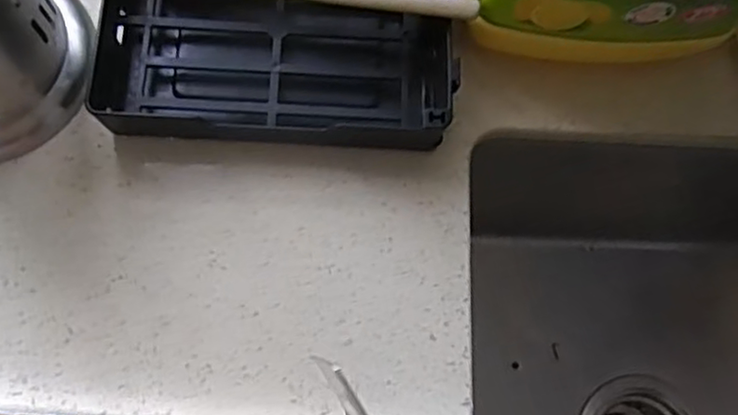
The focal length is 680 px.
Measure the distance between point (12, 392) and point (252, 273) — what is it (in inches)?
5.11

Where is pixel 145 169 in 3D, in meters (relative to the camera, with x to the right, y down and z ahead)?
(-0.122, -0.021, 0.363)

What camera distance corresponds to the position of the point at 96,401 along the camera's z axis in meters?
0.335

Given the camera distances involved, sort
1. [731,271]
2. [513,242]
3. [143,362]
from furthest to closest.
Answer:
[731,271] > [513,242] > [143,362]

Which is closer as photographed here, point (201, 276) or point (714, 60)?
point (201, 276)

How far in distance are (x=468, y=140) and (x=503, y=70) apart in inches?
1.78

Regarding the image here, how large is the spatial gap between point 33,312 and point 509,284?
1.222 ft

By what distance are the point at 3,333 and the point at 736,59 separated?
1.404 feet

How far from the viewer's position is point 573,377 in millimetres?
569

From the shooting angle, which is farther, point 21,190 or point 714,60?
point 714,60

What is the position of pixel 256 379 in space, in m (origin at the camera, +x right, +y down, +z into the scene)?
(-0.057, 0.086, 0.345)

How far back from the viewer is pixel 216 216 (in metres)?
0.359

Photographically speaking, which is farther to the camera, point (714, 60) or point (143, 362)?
point (714, 60)

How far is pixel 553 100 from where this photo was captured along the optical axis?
1.269 ft

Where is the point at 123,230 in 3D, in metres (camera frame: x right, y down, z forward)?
(-0.130, 0.012, 0.354)

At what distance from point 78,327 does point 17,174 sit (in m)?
0.090

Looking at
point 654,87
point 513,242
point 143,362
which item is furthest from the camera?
point 513,242

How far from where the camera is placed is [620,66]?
0.382m

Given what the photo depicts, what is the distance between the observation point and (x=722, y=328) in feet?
2.215

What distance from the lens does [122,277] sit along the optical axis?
1.146ft

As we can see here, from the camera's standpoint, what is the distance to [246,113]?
1.166 feet

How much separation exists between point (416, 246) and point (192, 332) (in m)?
0.125

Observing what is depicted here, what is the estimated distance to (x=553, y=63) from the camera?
0.385 meters
